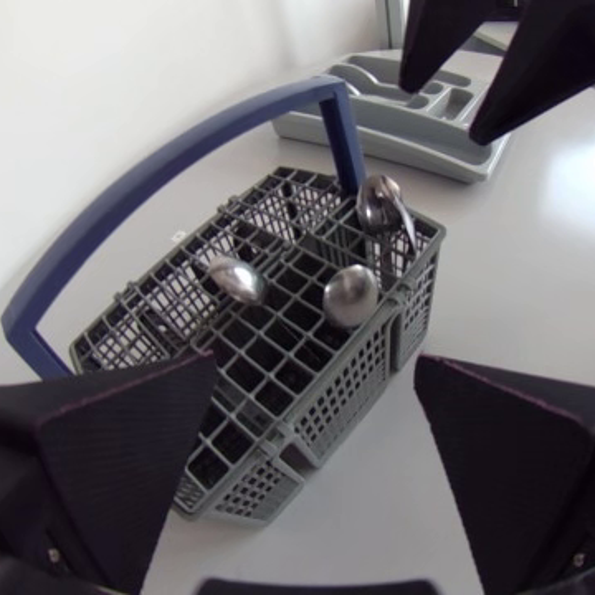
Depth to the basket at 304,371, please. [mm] 174
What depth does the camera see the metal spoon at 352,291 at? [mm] 163
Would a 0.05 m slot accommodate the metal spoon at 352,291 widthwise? yes
